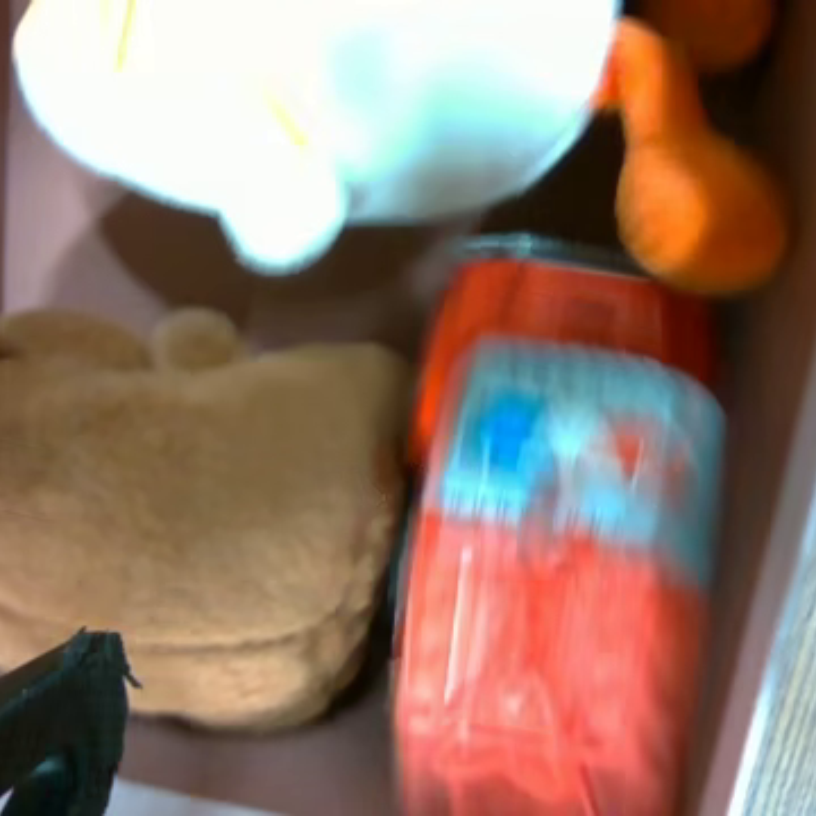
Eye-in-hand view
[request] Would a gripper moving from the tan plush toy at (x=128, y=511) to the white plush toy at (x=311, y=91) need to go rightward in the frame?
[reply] yes
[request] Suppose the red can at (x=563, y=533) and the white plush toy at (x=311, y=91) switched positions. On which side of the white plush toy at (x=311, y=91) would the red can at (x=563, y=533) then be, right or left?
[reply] left
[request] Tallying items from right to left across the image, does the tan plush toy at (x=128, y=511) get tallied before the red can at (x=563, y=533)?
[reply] no
